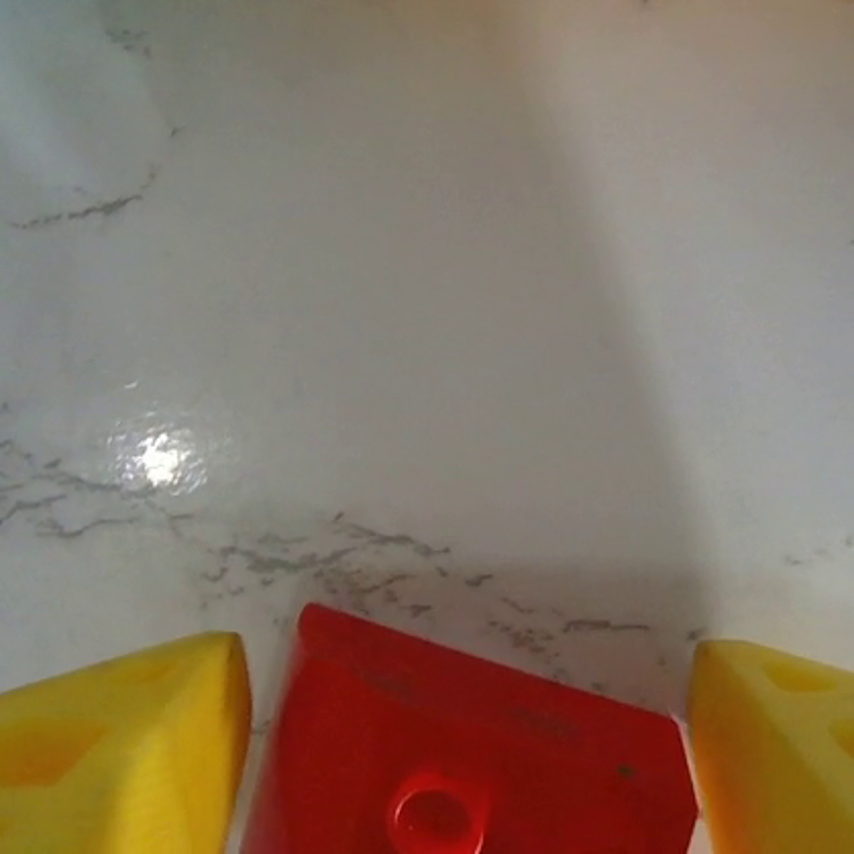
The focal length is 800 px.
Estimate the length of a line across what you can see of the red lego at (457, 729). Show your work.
True span ≈ 4.5 cm
Opposite edges: (276, 729), (675, 729)
Span in the image = 675 - 276 = 399 px
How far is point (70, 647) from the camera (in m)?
0.107
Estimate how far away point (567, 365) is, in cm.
9.6
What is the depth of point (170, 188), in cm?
10.4
